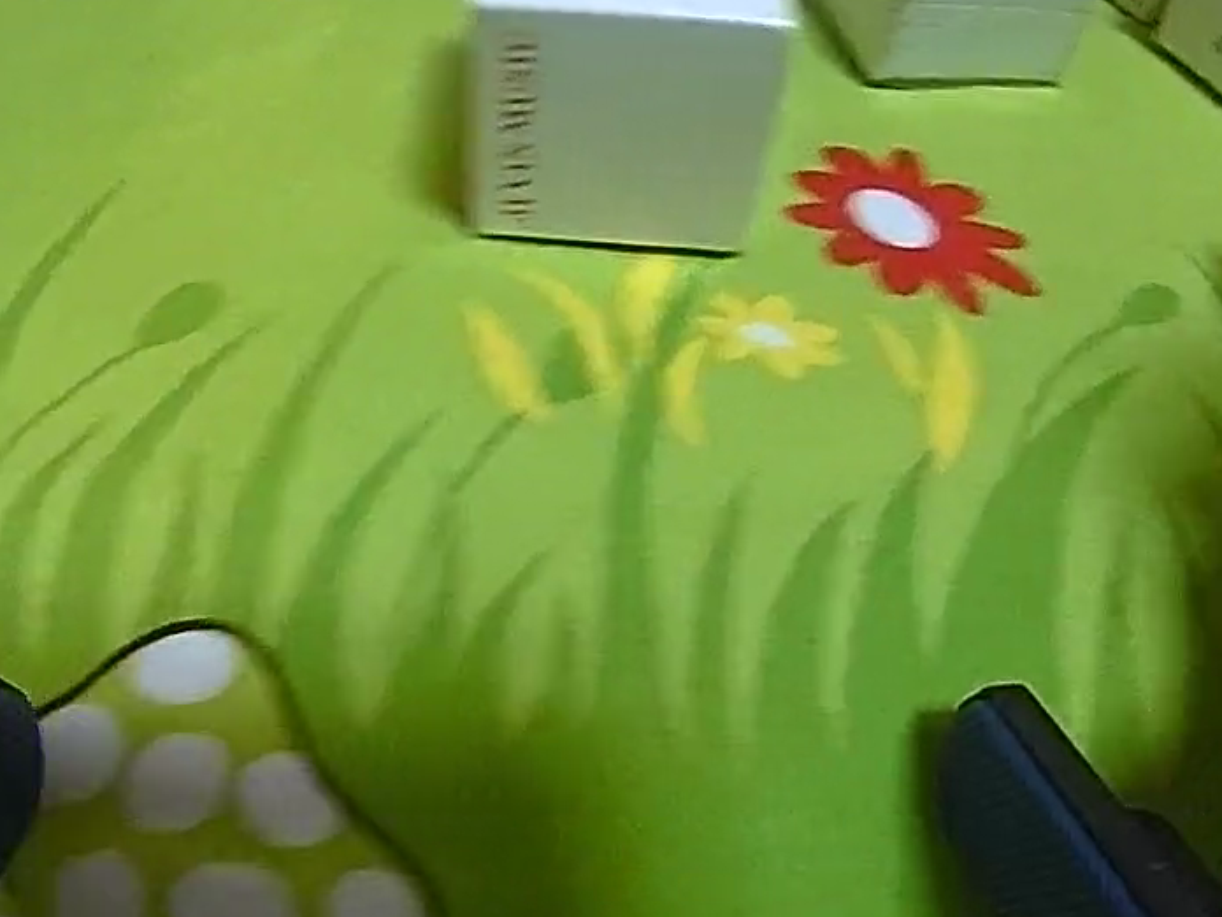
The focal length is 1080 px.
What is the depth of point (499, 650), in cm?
11.0
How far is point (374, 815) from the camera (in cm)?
9.9
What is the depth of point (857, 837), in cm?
9.6
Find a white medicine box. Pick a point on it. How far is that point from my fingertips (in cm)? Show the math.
Where the fingertips would meet: pixel (489, 652), depth ≈ 13.1 cm
White medicine box: pixel (631, 11), depth ≈ 12.0 cm
Forward = object depth − fingertip depth = 12.0 − 13.1 = -1.1 cm
Right of the fingertips ≈ 1.6 cm
Down from the fingertips ≈ -7.6 cm
Distance = √(forward² + right² + down²) = √((-1.1)² + 1.6² + (-7.6)²) = 7.8 cm
